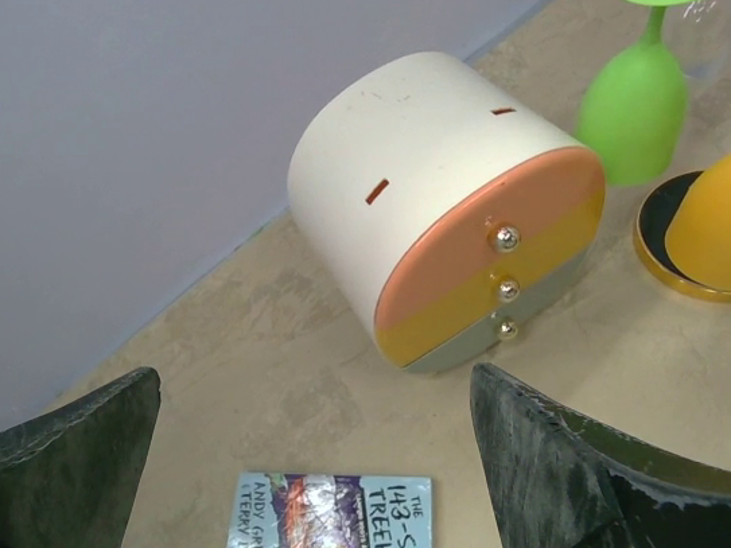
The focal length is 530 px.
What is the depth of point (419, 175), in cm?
37.3
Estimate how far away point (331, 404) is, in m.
0.572
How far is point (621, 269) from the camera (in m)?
0.561
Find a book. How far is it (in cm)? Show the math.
Pixel: (315, 540)
Endpoints: (228, 539), (431, 539)
Size in the image = 431 - 228 = 203 px
Real size ≈ 19.7 cm
Depth = focal length × real size / size in the image = 530 × 19.7 / 203 = 51.4 cm
